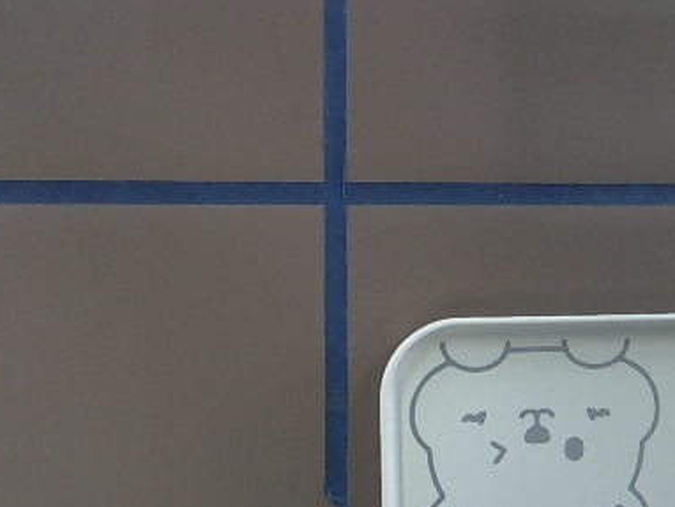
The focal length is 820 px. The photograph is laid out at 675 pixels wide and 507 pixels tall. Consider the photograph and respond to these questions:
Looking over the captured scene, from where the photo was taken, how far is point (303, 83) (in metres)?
0.356

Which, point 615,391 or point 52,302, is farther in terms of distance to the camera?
point 615,391

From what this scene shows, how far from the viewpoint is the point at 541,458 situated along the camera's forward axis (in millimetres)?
365

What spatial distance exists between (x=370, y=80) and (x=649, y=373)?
18.1 centimetres

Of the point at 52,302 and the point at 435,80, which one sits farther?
the point at 435,80

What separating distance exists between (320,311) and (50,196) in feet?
0.407

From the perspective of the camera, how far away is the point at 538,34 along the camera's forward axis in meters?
0.369

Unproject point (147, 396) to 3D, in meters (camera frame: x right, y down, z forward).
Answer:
(-0.080, 0.061, 0.346)

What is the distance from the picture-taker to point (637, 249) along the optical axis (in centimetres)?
37.4

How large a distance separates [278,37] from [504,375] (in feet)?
0.581

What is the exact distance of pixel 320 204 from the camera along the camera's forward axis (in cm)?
35.6

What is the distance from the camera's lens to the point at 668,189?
0.377 metres

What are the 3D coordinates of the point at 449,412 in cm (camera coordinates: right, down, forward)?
(4.9, 6.9, 36.0)

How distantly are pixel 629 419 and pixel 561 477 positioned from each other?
0.041 m

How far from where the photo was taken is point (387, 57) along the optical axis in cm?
36.1

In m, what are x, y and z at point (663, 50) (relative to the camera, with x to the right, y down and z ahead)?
(0.148, -0.092, 0.377)

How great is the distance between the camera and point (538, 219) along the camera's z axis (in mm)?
368

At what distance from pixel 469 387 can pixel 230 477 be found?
0.110m

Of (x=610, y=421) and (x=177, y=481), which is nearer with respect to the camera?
(x=177, y=481)

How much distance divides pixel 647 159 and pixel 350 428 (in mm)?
180

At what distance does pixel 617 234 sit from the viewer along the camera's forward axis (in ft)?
1.224
